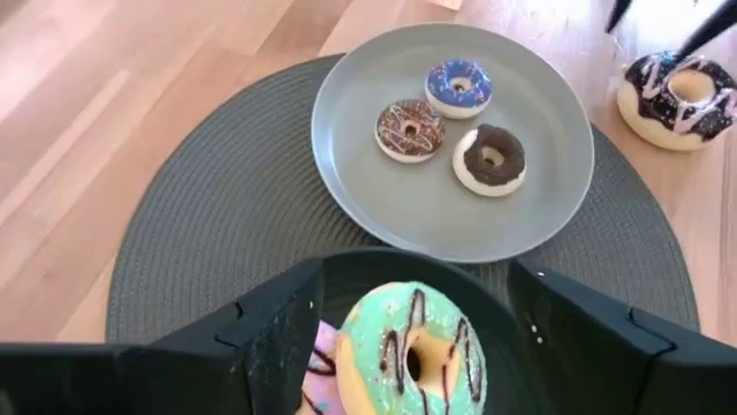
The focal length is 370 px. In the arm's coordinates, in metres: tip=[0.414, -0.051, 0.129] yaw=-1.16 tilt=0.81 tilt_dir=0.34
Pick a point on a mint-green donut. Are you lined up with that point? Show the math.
Mint-green donut: pixel (411, 348)
Where the gripper would land if lowered vertically: (382, 320)
Offset right in the picture ≈ 0.016 m
Offset up in the picture ≈ -0.010 m
Picture right, in the arm's axes = (cos(yaw), sin(yaw)) = (cos(-1.16), sin(-1.16)) = (0.399, -0.917)
Picture up, in the arm's axes = (-sin(yaw), cos(yaw)) = (0.917, 0.399)
Move = offset right × picture right + offset up × picture up = 0.016 × (0.399, -0.917) + (-0.010) × (0.917, 0.399) = (-0.003, -0.019) m
Target = tip + move = (0.414, -0.051) + (-0.003, -0.019) = (0.411, -0.070) m
Length of the move = √((-0.003)² + (-0.019)²) = 0.019 m
Lined up (within 0.02 m)? 0.019 < 0.02, so yes
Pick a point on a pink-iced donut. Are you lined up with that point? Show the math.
Pink-iced donut: pixel (324, 351)
Where the gripper would land if lowered vertically: (382, 320)
Offset right in the picture ≈ -0.028 m
Offset up in the picture ≈ -0.011 m
Picture right, in the arm's axes = (cos(yaw), sin(yaw)) = (cos(-1.16), sin(-1.16)) = (0.399, -0.917)
Picture up, in the arm's axes = (-sin(yaw), cos(yaw)) = (0.917, 0.399)
Move = offset right × picture right + offset up × picture up = -0.028 × (0.399, -0.917) + (-0.011) × (0.917, 0.399) = (-0.021, 0.021) m
Target = tip + move = (0.414, -0.051) + (-0.021, 0.021) = (0.393, -0.030) m
Length of the move = √((-0.021)² + 0.021²) = 0.030 m
Lined up (within 0.02 m)? 0.030 ≥ 0.02, so no
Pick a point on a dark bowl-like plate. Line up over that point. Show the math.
Dark bowl-like plate: pixel (380, 268)
Where the gripper would land if lowered vertically: (382, 320)
Offset right in the picture ≈ 0.004 m
Offset up in the picture ≈ 0.039 m
Picture right, in the arm's axes = (cos(yaw), sin(yaw)) = (cos(-1.16), sin(-1.16)) = (0.399, -0.917)
Picture up, in the arm's axes = (-sin(yaw), cos(yaw)) = (0.917, 0.399)
Move = offset right × picture right + offset up × picture up = 0.004 × (0.399, -0.917) + 0.039 × (0.917, 0.399) = (0.037, 0.012) m
Target = tip + move = (0.414, -0.051) + (0.037, 0.012) = (0.451, -0.039) m
Length of the move = √(0.037² + 0.012²) = 0.039 m
Already lined up (within 0.02 m)? 0.039 ≥ 0.02, so no
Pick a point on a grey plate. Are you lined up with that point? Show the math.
Grey plate: pixel (541, 196)
Where the gripper would land if lowered vertically: (382, 320)
Offset right in the picture ≈ 0.117 m
Offset up in the picture ≈ 0.094 m
Picture right, in the arm's axes = (cos(yaw), sin(yaw)) = (cos(-1.16), sin(-1.16)) = (0.399, -0.917)
Picture up, in the arm's axes = (-sin(yaw), cos(yaw)) = (0.917, 0.399)
Move = offset right × picture right + offset up × picture up = 0.117 × (0.399, -0.917) + 0.094 × (0.917, 0.399) = (0.133, -0.070) m
Target = tip + move = (0.414, -0.051) + (0.133, -0.070) = (0.547, -0.121) m
Length of the move = √(0.133² + (-0.070)²) = 0.150 m
Lined up (within 0.02 m)? 0.150 ≥ 0.02, so no
